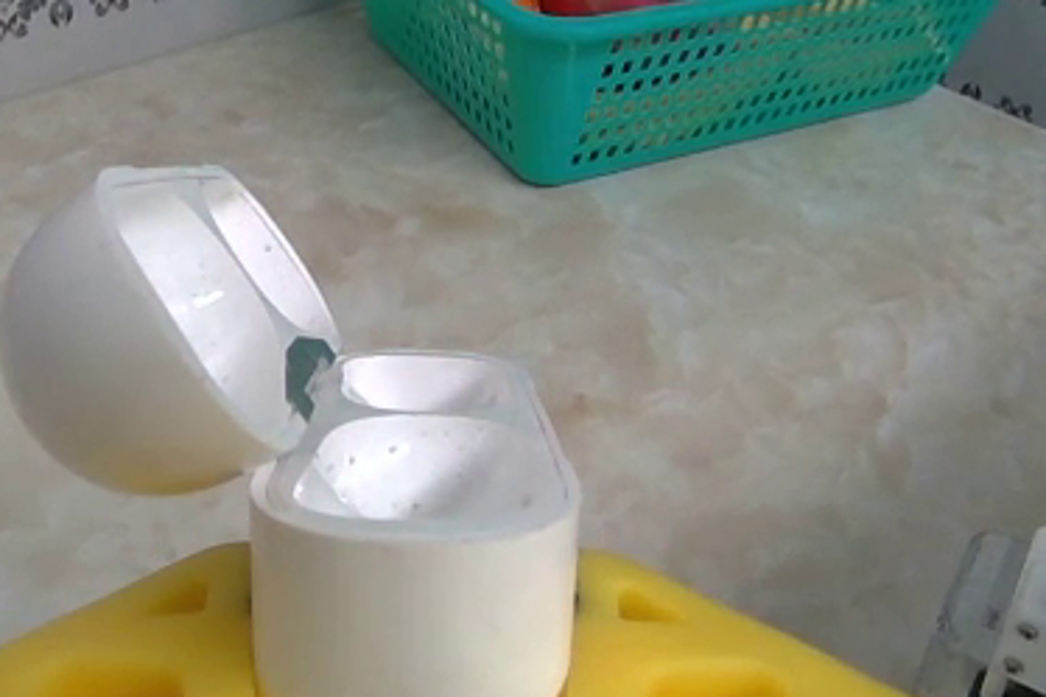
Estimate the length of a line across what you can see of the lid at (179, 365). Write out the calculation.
Real size ~ 1.9 cm
Edge pixels: (66, 206), (251, 466)
Size in the image = sqrt((251 - 66)**2 + (466 - 206)**2) = 319 px
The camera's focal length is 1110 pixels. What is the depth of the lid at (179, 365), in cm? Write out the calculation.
Distance from the camera = focal length * real size / size in the image = 1110 * 1.9 / 319 = 6.6 cm
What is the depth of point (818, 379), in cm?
43.7
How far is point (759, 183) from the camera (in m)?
0.56
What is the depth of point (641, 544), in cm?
36.6
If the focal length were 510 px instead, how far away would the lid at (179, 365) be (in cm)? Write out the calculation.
Distance from the camera = focal length * real size / size in the image = 510 * 1.9 / 319 = 3.0 cm
